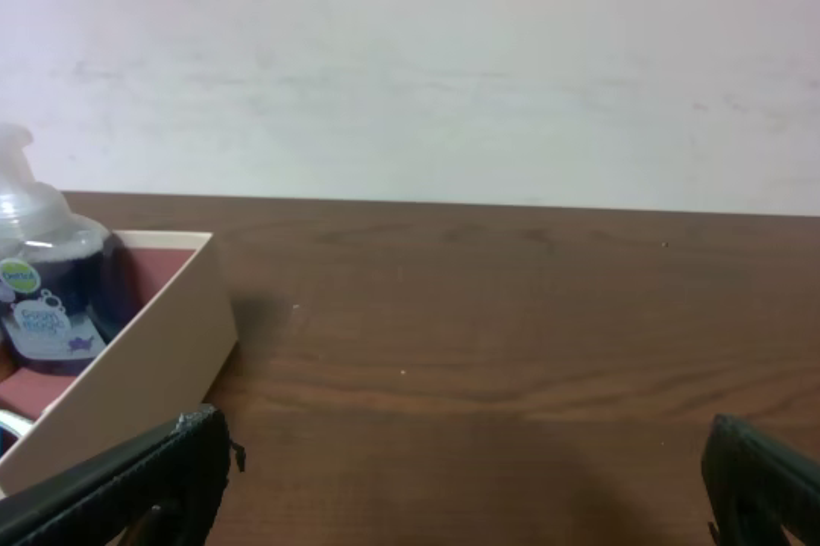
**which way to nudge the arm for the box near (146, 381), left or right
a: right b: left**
b

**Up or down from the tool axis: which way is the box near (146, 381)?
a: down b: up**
a

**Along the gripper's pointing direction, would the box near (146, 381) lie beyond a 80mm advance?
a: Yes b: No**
a

